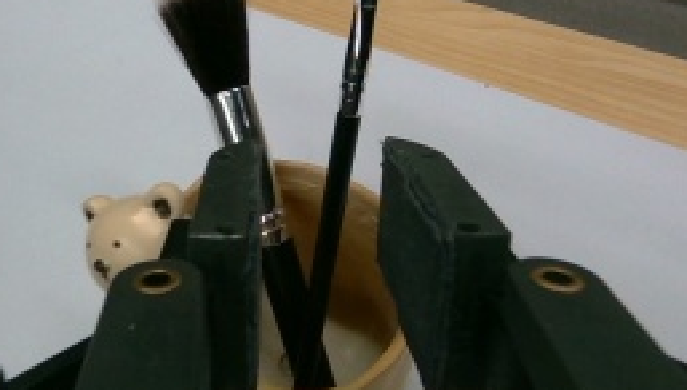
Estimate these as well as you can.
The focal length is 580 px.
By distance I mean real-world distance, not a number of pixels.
Prompt: Report the point-to-point distance between pixel (x=110, y=257) and pixel (x=364, y=249). Don't use digits.
Response: Eight centimetres

Prompt: Compute the depth of pixel (x=239, y=353) in camera coordinates. Don't use digits.
Response: Eight centimetres

Prompt: Which object lies further away from the lens, pixel (x=608, y=22) or pixel (x=351, y=367)?
Response: Pixel (x=608, y=22)

